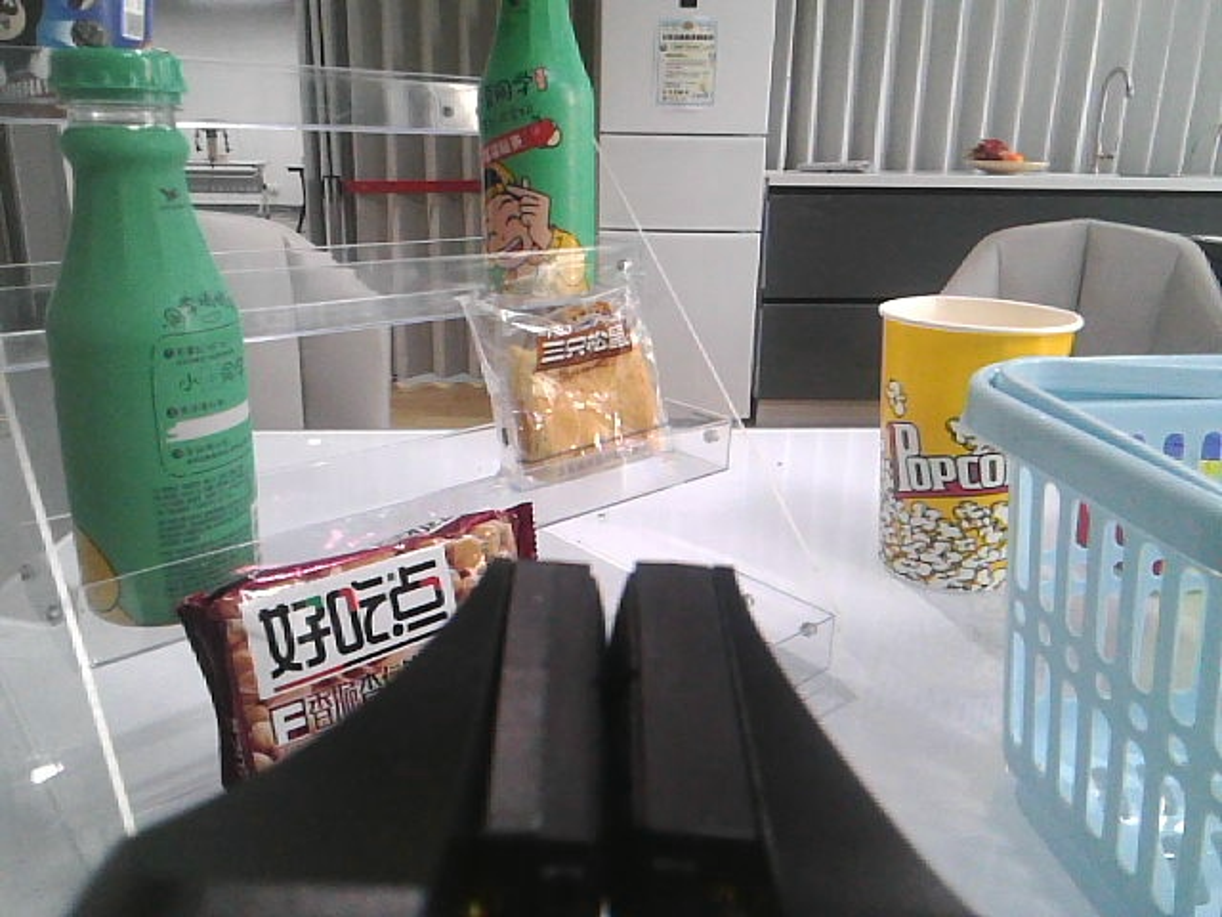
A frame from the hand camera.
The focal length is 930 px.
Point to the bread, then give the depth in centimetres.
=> (566, 377), 48.8 centimetres
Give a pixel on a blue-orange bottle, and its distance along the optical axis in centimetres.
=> I can't answer that: there isn't a blue-orange bottle in the photo.
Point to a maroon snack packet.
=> (352, 642)
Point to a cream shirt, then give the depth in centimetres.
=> This image doesn't seem to have a cream shirt in it.
